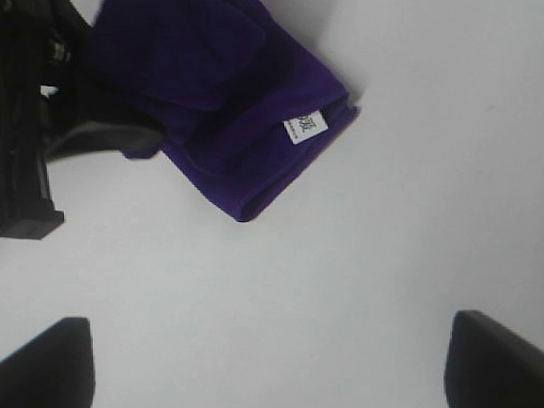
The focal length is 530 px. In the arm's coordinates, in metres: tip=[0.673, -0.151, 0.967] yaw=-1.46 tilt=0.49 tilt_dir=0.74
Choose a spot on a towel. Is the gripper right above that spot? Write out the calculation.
Towel: pixel (214, 82)
Spot straight below the gripper: (364, 276)
Error right in the image ≈ -0.082 m
Error up in the image ≈ 0.113 m
Image right, in the arm's axes = (cos(yaw), sin(yaw)) = (cos(-1.46), sin(-1.46)) = (0.111, -0.994)
Image up, in the arm's axes = (-sin(yaw), cos(yaw)) = (0.994, 0.111)
Move = error right * image right + error up * image up = -0.082 * (0.111, -0.994) + 0.113 * (0.994, 0.111) = (0.103, 0.094) m
Goal = tip + move = (0.673, -0.151) + (0.103, 0.094) = (0.776, -0.057) m
Length of the move = sqrt(0.103^2 + 0.094^2) = 0.139 m
Lined up (within 0.02 m)? 0.139 >= 0.02, so no
